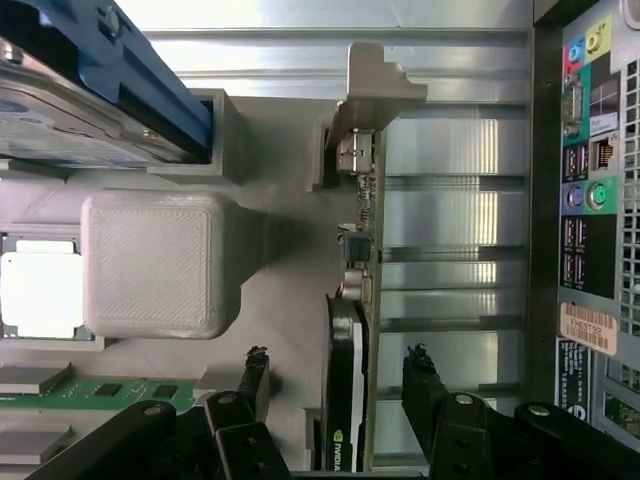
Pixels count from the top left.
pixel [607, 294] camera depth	0.17 m
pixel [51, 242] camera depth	0.20 m
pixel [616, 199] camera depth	0.17 m
